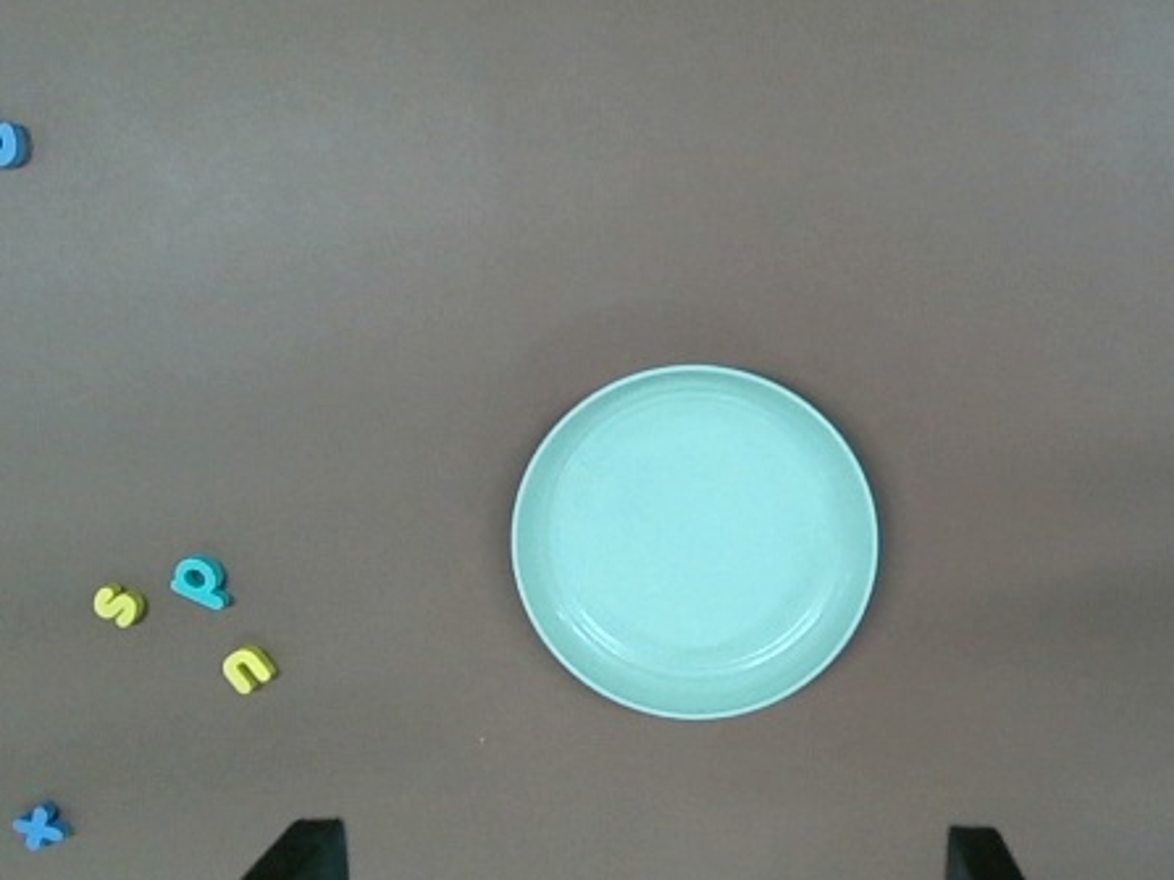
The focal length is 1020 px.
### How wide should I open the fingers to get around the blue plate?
about 0.197m

